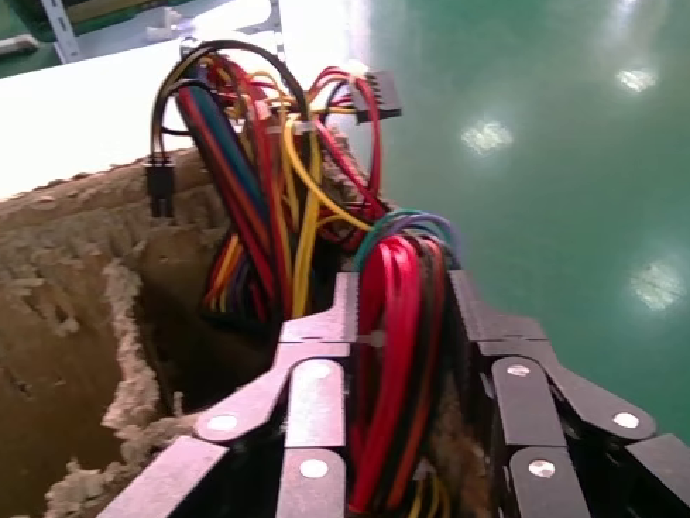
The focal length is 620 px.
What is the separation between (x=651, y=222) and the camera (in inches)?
58.27

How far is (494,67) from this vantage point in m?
2.005

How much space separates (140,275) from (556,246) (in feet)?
4.357

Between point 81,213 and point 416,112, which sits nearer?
point 81,213

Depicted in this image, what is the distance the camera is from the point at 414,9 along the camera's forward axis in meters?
2.315

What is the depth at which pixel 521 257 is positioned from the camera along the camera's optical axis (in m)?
1.420

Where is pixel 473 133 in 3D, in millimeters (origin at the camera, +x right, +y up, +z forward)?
(368, 358, 1766)

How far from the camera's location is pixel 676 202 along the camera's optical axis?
1.523m

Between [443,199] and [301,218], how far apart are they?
140.7cm

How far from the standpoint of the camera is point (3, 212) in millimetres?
216

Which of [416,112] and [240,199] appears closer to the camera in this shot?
[240,199]

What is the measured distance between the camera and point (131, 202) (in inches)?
8.99

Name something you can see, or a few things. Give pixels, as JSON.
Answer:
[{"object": "red wires", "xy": [395, 349]}]

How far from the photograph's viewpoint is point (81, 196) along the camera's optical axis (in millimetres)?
222

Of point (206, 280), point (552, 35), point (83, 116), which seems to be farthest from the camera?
point (552, 35)

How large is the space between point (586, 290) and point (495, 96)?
0.791 m

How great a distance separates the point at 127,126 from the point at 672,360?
108.9cm

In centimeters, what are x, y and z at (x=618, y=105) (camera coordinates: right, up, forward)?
(81.9, 45.9, 182.9)
